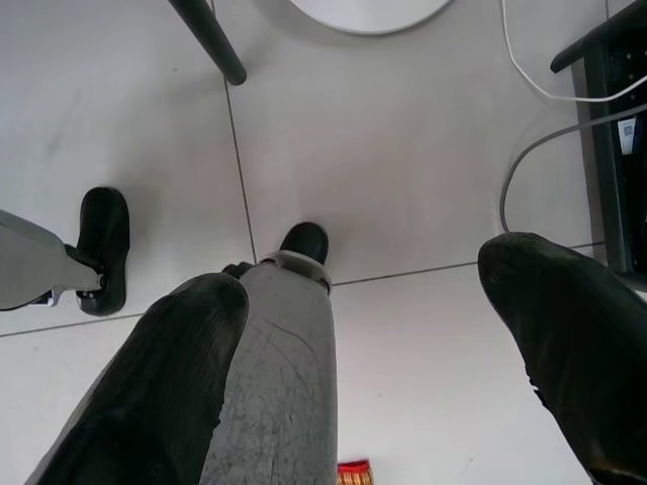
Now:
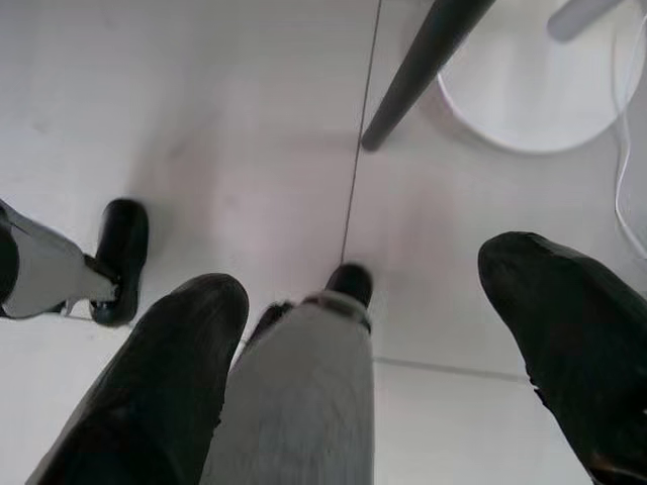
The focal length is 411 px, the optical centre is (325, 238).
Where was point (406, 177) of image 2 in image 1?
[283, 98]
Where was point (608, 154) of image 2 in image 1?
[485, 4]
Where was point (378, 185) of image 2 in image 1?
[257, 116]
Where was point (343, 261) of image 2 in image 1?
[246, 202]
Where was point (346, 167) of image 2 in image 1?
[219, 108]
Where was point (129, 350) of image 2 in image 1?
on the gripper
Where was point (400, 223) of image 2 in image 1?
[292, 147]
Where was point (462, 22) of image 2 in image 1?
out of view
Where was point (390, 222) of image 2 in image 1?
[281, 150]
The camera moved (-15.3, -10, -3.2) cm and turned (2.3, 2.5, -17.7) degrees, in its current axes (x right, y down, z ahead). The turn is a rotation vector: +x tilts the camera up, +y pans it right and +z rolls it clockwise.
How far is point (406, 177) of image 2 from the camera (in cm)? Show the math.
In image 1: (283, 98)
Lens distortion: small
Corrected for the turn = (283, 98) rotated by (-2.3, -2.5, 17.7) degrees = (307, 107)
Shift in x = 307 − 406 = -99 px
Pixels from centre = 307 − 325 = -18 px
Depth = (focal length × move right − pixels from centre × move ahead) / shift = (411 × (-15.3) − (-18) × (-3.2)) / (-99) = (-6288.3 − 57.6) / (-99) = -6345.9 / (-99) = 64.1 cm
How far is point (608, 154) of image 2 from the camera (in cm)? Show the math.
In image 1: (485, 4)
Lens distortion: small
Corrected for the turn = (485, 4) rotated by (-2.3, -2.5, 17.7) degrees = (520, 84)
Shift in x = 520 − 608 = -88 px
Pixels from centre = 520 − 325 = 195 px
Depth = (focal length × move right − pixels from centre × move ahead) / shift = (411 × (-15.3) − 195 × (-3.2)) / (-88) = (-6288.3 − (-624)) / (-88) = -5664.3 / (-88) = 64.4 cm
